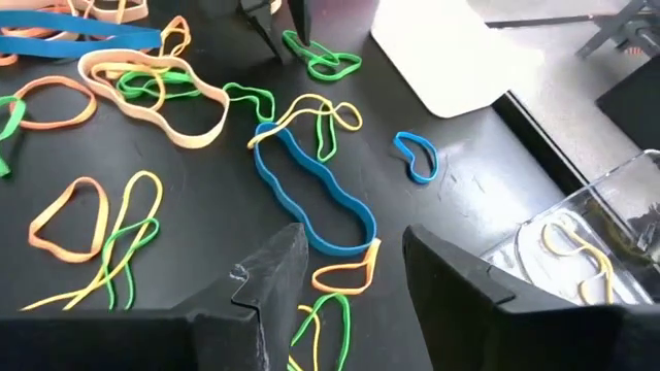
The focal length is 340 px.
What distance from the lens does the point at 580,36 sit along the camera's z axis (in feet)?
8.658

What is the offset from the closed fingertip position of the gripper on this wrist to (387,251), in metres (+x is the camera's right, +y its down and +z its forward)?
(0.044, 0.045, 0.200)

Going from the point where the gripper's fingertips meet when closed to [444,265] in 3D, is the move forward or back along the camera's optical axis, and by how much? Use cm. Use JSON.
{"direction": "back", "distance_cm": 3.4}

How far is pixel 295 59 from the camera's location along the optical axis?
40.6cm

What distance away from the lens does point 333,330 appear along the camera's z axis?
0.262 metres

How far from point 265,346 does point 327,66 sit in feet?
1.294

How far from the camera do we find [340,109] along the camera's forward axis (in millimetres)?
384

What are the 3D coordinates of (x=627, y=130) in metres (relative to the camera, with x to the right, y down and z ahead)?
(1.890, -0.330, 2.094)

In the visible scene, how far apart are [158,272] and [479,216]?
31.1 cm

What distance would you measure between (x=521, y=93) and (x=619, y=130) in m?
0.712

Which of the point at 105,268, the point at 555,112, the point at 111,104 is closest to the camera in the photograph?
the point at 105,268

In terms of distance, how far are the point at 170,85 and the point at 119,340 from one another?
13.86 inches

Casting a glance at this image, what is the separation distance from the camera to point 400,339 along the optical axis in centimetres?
27.2

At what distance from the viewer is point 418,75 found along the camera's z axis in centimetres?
41.7

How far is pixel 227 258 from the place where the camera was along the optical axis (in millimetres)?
268

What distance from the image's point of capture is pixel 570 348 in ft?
0.140

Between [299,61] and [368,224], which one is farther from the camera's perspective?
[299,61]

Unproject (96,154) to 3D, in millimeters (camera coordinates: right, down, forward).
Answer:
(-196, -24, 282)

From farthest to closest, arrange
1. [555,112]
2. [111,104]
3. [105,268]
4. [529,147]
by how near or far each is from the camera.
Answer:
[555,112], [529,147], [111,104], [105,268]

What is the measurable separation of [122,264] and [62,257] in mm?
37

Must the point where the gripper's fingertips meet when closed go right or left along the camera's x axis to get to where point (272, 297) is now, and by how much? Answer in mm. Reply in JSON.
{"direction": "left", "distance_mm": 21}

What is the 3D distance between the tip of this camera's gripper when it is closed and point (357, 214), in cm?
21.2

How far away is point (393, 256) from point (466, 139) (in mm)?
198

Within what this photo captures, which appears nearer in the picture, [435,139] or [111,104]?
[111,104]

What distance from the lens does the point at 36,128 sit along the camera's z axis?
279 millimetres

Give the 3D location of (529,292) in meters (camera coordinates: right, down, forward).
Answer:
(0.038, 0.021, 0.063)

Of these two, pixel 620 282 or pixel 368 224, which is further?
pixel 620 282
